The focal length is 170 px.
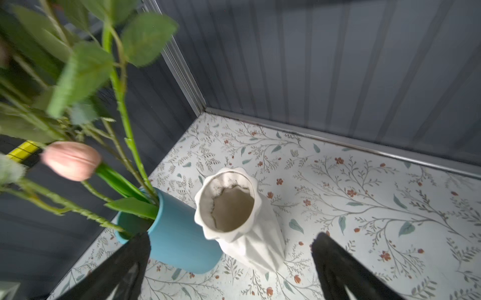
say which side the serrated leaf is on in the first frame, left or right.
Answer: left
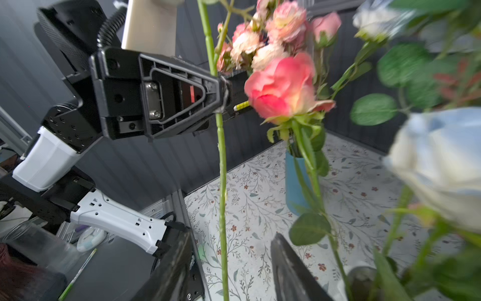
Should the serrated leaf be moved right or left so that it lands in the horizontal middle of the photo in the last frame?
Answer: left
